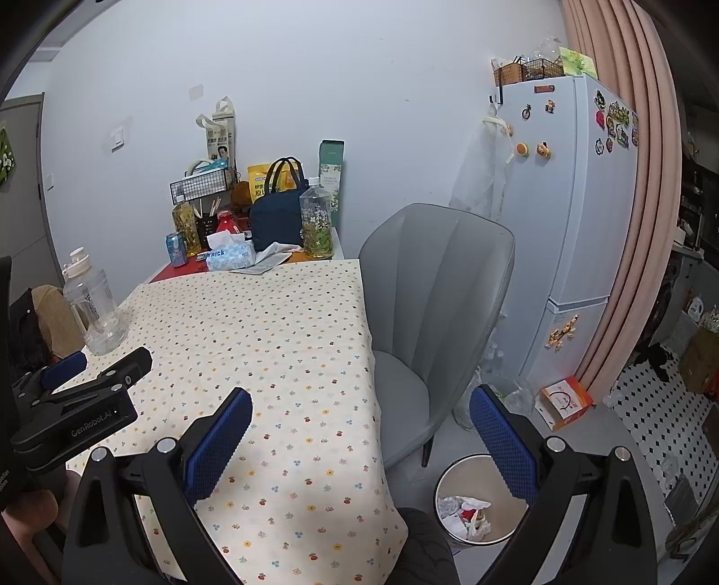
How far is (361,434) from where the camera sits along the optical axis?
1.013ft

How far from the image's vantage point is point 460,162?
1.063 meters

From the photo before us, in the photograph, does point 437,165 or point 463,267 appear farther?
point 437,165

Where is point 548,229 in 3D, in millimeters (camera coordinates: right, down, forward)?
(698, -291, 813)

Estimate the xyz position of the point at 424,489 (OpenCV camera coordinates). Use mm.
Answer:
(243, 673, 849)

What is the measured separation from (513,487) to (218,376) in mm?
420

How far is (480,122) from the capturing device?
955 mm

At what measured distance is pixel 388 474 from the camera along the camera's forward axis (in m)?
0.915

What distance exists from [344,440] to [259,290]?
43.4 centimetres

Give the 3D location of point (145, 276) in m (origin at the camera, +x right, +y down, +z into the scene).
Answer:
(-1.104, -0.167, 1.108)

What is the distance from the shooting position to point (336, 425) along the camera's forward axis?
320 mm

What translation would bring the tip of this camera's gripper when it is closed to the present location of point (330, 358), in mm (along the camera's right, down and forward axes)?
(-46, 41, 295)

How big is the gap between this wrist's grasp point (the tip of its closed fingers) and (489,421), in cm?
6.2

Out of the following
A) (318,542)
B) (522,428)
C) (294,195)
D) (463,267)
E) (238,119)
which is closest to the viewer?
(522,428)

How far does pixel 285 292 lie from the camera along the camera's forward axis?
608 mm

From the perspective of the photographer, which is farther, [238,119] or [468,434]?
[468,434]

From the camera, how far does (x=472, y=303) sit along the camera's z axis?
0.562 metres

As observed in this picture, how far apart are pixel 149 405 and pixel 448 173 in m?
1.301

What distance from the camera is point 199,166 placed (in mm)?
881

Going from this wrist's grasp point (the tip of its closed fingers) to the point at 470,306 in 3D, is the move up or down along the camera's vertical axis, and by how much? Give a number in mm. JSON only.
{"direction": "up", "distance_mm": 41}

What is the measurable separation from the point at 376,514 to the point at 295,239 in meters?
0.761

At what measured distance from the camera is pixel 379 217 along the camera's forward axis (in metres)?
1.167

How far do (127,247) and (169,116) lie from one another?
0.678 m

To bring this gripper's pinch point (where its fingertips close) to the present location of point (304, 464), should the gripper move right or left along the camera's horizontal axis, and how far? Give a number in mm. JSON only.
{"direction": "left", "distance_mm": 63}

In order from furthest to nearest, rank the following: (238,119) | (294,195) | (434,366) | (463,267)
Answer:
(238,119), (294,195), (434,366), (463,267)

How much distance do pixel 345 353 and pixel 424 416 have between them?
1.184 feet
